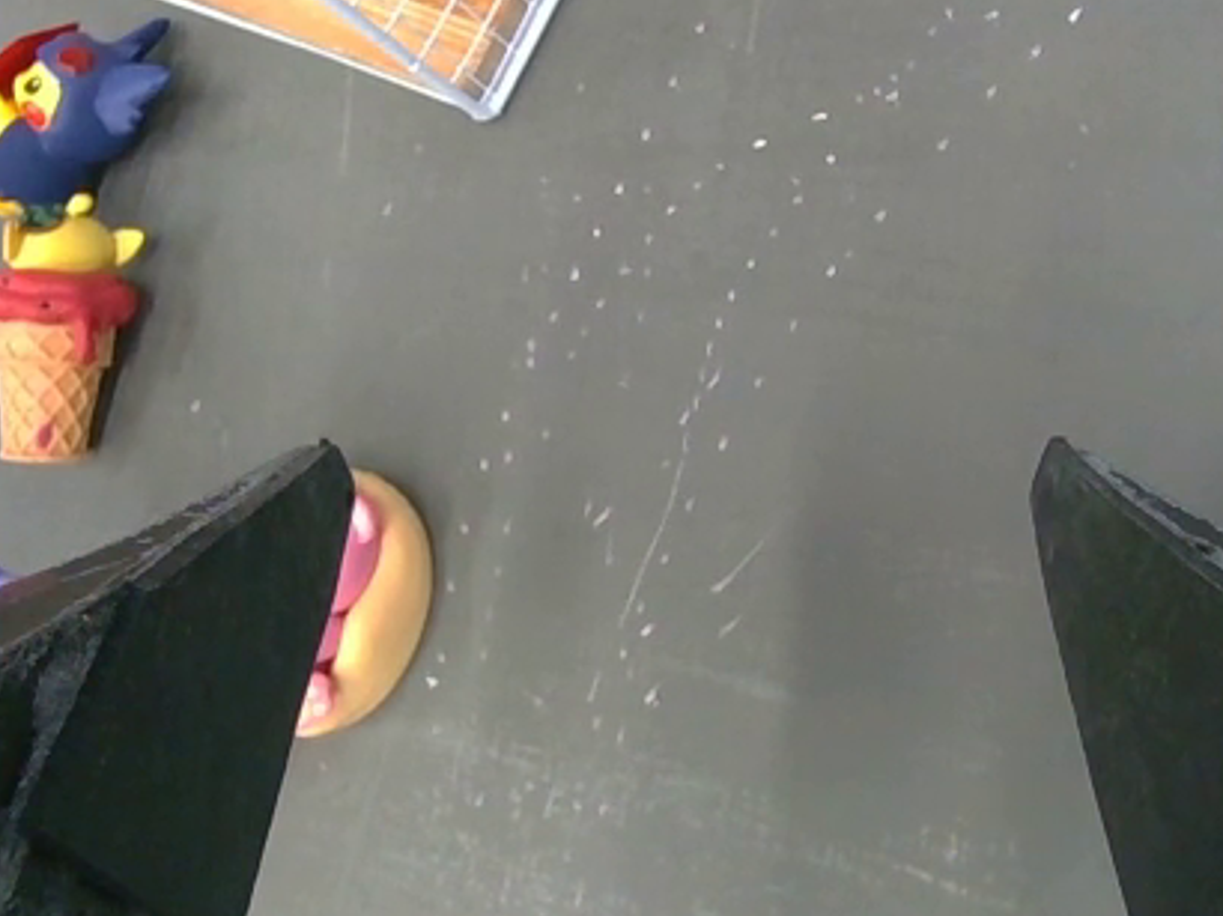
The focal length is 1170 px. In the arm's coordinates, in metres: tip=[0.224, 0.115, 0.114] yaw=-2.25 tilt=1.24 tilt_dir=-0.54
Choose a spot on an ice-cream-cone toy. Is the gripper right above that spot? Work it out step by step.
Ice-cream-cone toy: at (46, 317)
Going straight down, the gripper lands at: (892, 569)
Gap right in the image ≈ -0.219 m
Gap up in the image ≈ 0.071 m
Image right, in the arm's axes = (cos(yaw), sin(yaw)) = (cos(-2.25), sin(-2.25)) = (-0.628, -0.778)
Image up, in the arm's axes = (-sin(yaw), cos(yaw)) = (0.778, -0.628)
Move = gap right × image right + gap up × image up = -0.219 × (-0.628, -0.778) + 0.071 × (0.778, -0.628) = (0.193, 0.126) m
Target = tip + move = (0.224, 0.115) + (0.193, 0.126) = (0.417, 0.241) m
Length of the move = √(0.193² + 0.126²) = 0.230 m
Lined up (within 0.02 m)? 0.230 ≥ 0.02, so no
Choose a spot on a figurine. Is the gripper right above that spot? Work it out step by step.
Figurine: at (79, 88)
Going straight down, the gripper lands at: (892, 569)
Gap right in the image ≈ -0.224 m
Gap up in the image ≈ 0.143 m
Image right, in the arm's axes = (cos(yaw), sin(yaw)) = (cos(-2.25), sin(-2.25)) = (-0.628, -0.778)
Image up, in the arm's axes = (-sin(yaw), cos(yaw)) = (0.778, -0.628)
Move = gap right × image right + gap up × image up = -0.224 × (-0.628, -0.778) + 0.143 × (0.778, -0.628) = (0.252, 0.084) m
Target = tip + move = (0.224, 0.115) + (0.252, 0.084) = (0.476, 0.199) m
Length of the move = √(0.252² + 0.084²) = 0.266 m
Lined up (within 0.02 m)? 0.266 ≥ 0.02, so no
